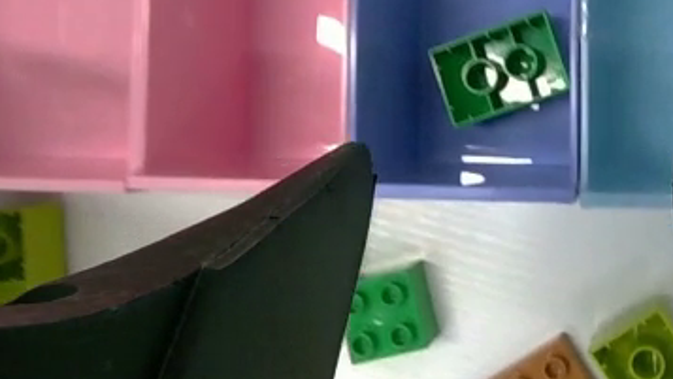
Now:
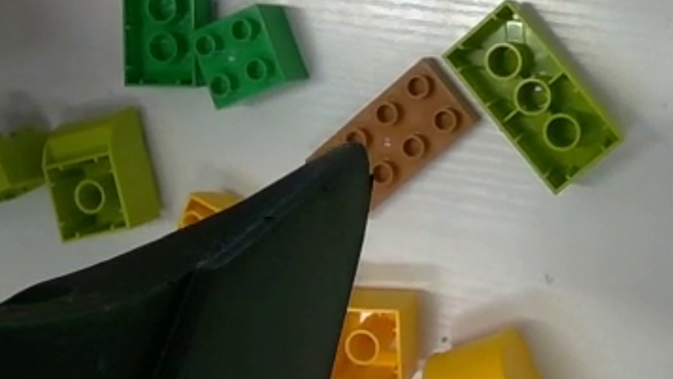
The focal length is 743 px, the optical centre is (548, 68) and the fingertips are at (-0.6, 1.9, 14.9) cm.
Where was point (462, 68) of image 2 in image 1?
[606, 366]
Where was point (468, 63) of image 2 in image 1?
[612, 361]
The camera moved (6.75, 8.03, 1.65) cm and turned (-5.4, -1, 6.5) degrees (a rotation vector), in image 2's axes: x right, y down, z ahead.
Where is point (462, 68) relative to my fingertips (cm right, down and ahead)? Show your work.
In image 1: (606, 366)
Lens distortion: small
With the camera's turn undone = (606, 366) rotated by (5.4, 1, -6.5) degrees = (645, 279)
Disparity in y = 279 - 68 = 211 px
Pixels from centre = 279 - 68 = 211 px
Depth = (focal length · move down - pixels from centre · move ahead) / disparity = (743 · 8.03 - 211 · 1.65) / 211 = (5966.29 - 348.15) / 211 = 5618.14 / 211 = 26.6 cm
Right of the camera = (x - centre x) · depth / focal length = (462 - 548) · 26.6 / 743 = -3.1 cm
Down from the camera = (y - centre y) · depth / focal length = (68 - 68) · 26.6 / 743 = 0.0 cm
From the fingertips = (right, down, depth) - fingertips = (-3.1, 0.0, 26.6) - (-0.6, 1.9, 14.9) = (-2.5, -1.9, 11.7) cm
Is that point where the fingertips would close? no
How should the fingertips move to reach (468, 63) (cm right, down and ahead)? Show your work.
In image 1: (612, 361)
Lens distortion: small
With the camera's turn undone = (612, 361) rotated by (5.4, 1, -6.5) degrees = (651, 274)
Disparity in y = 274 - 63 = 211 px
Pixels from centre = 274 - 68 = 206 px
Depth = (focal length · move down - pixels from centre · move ahead) / disparity = (743 · 8.03 - 206 · 1.65) / 211 = (5966.29 - 339.9) / 211 = 5626.39 / 211 = 26.7 cm
Right of the camera = (x - centre x) · depth / focal length = (468 - 548) · 26.7 / 743 = -2.9 cm
Down from the camera = (y - centre y) · depth / focal length = (63 - 68) · 26.7 / 743 = -0.2 cm
From the fingertips = (right, down, depth) - fingertips = (-2.9, -0.2, 26.7) - (-0.6, 1.9, 14.9) = (-2.3, -2.1, 11.8) cm
Is that point where the fingertips would close? no
